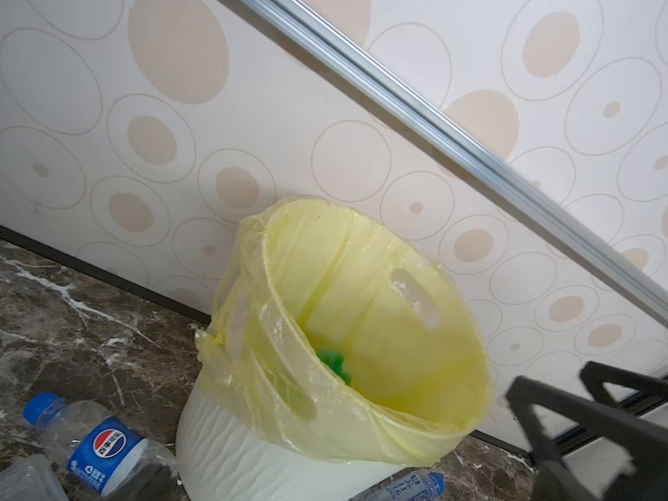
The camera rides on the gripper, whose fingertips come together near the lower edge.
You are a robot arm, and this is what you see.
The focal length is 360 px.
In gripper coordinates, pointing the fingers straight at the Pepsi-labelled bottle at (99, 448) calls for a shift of 23.9cm to the left and 20.6cm down.
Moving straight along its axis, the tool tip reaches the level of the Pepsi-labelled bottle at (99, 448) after 18.6cm.
